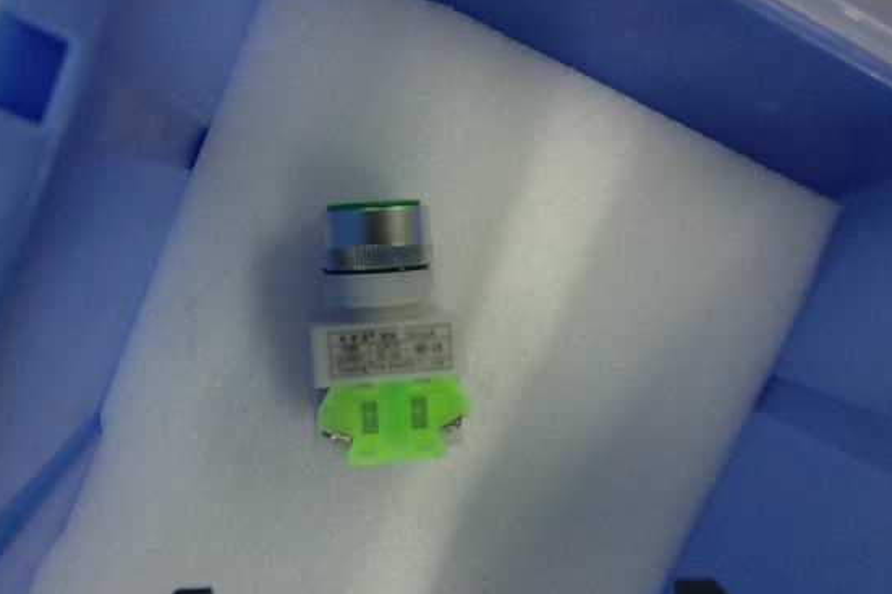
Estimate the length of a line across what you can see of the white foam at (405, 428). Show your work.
Real span ≈ 19.4 cm
Edge pixels: (140, 320), (680, 540)
Apparent span = √((680 − 140)² + (540 − 320)²) = 583 px
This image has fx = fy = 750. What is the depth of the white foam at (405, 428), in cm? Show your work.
Distance from the camera = focal length × real span / apparent span = 750 × 19.4 / 583 = 25.0 cm
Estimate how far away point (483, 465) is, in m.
0.245
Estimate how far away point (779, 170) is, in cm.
24.1
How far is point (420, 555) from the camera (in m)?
0.248
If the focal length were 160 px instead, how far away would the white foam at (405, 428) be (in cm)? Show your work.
Distance from the camera = focal length × real span / apparent span = 160 × 19.4 / 583 = 5.3 cm
